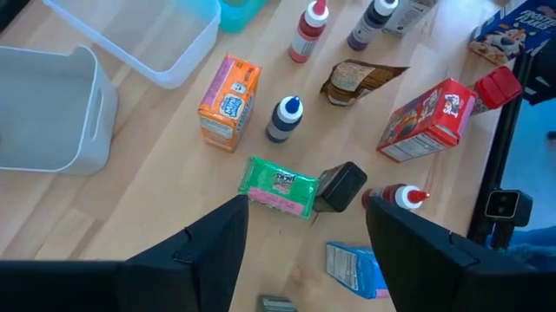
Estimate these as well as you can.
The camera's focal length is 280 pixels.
What horizontal direction, left or right, takes the white bin at (58, 100) to the green packet in this picture?
Right
Would the gripper's fingertips be short of the green packet after a 8.6 cm push forward? Return a boolean.
True
With respect to the picture, does the white bin at (58, 100) head down or up to reach the green packet?
Down
